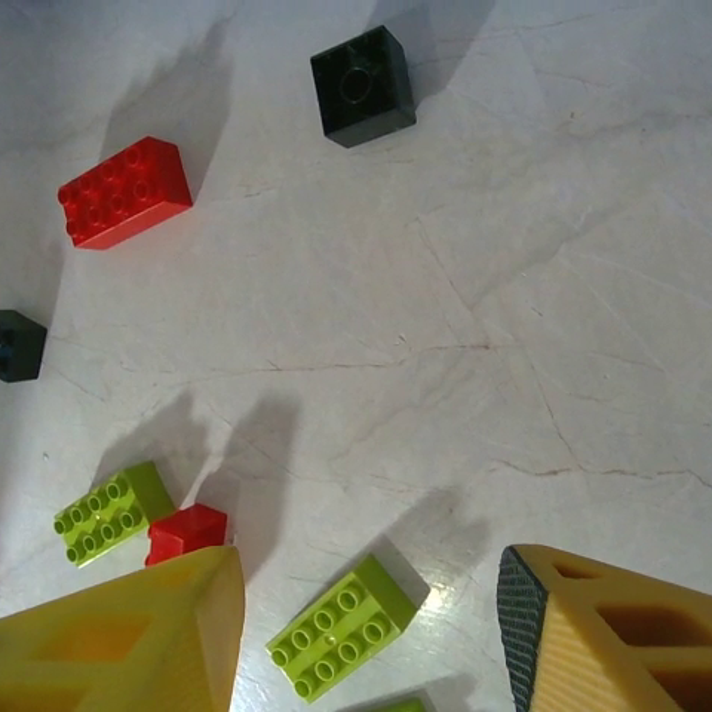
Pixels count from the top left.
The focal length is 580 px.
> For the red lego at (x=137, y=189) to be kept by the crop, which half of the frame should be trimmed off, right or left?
right
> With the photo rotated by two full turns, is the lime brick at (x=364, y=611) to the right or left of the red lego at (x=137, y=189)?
right
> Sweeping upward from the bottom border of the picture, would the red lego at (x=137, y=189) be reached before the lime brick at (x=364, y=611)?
no
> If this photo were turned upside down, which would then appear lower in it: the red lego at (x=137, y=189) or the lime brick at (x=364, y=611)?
the red lego
